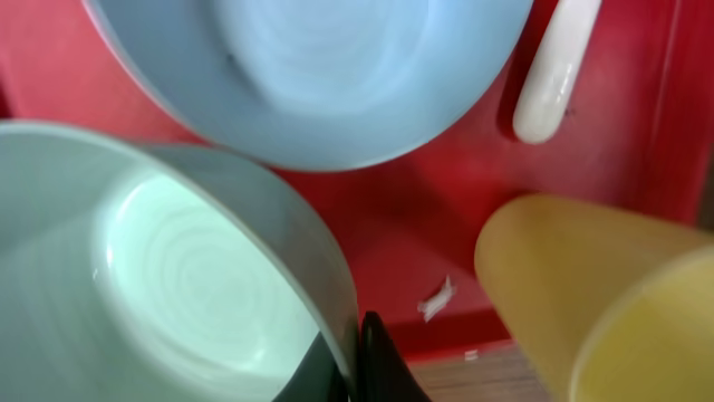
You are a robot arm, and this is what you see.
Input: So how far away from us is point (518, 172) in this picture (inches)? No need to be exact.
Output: Looks like 7 inches.
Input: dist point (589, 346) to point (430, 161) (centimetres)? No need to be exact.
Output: Roughly 9 centimetres in a straight line.
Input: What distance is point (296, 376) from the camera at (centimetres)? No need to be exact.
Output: I'd say 6 centimetres.
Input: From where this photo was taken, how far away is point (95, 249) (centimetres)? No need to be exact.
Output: 12 centimetres from the camera.
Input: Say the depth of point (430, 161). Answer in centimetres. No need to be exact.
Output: It's about 16 centimetres away.
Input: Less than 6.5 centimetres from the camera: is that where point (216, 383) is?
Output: no
